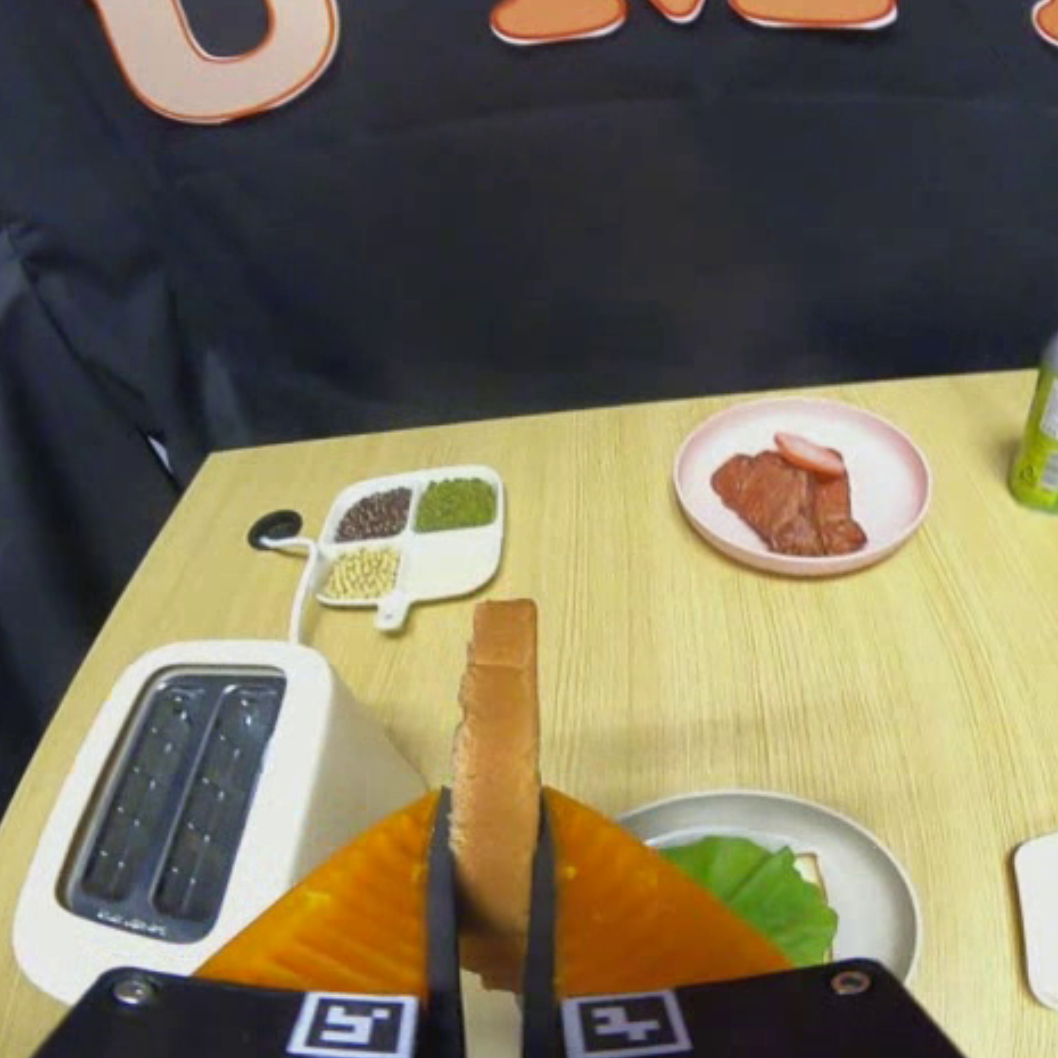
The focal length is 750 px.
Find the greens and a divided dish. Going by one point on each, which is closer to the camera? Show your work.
Greens: at (767, 890), depth ≈ 28.1 cm
Divided dish: at (412, 542), depth ≈ 57.0 cm
Comparison: 28.1 < 57.0
Closer: greens
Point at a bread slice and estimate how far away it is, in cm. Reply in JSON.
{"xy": [499, 761], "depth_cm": 12.7}
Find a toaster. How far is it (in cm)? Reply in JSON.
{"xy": [192, 806], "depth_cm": 24.5}
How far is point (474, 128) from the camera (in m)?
0.62
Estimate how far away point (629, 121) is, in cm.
58.7
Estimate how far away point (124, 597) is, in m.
0.60
